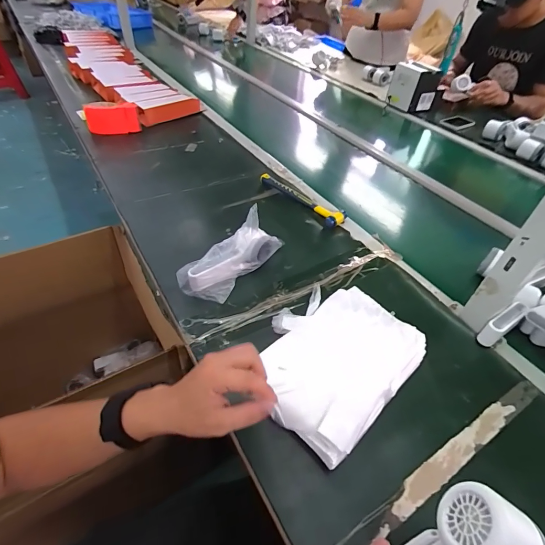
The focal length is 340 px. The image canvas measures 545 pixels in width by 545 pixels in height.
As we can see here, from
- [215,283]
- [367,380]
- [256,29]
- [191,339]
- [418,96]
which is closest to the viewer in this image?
[367,380]

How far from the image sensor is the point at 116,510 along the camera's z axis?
2.041ft

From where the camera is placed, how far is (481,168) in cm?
177.6

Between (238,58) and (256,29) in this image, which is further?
(238,58)

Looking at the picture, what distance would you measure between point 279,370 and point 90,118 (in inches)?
36.92

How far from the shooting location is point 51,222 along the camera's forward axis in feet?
6.336

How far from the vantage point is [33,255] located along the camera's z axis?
2.530ft

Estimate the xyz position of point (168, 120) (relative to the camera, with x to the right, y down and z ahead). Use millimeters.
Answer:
(-330, -484, 1072)

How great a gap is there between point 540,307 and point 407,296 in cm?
19.5

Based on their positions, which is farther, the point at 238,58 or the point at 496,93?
the point at 238,58

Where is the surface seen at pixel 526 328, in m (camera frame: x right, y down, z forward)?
(0.424, 0.093, 0.560)

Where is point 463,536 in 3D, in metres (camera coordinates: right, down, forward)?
(0.143, 0.197, 0.251)

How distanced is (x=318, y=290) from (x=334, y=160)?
1721 millimetres

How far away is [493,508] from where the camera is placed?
0.819 ft

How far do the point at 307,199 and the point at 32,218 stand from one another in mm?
1824

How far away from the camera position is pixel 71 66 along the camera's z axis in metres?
1.271

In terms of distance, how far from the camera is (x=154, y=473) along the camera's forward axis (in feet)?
2.165

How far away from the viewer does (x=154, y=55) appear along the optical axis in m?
1.995

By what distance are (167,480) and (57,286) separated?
0.533m

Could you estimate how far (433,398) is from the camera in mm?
468

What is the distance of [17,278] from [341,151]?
1750 mm

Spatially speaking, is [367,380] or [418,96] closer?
[367,380]

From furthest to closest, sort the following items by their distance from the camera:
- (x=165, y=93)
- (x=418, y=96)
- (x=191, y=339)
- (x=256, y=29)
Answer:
(x=256, y=29) > (x=418, y=96) > (x=165, y=93) > (x=191, y=339)
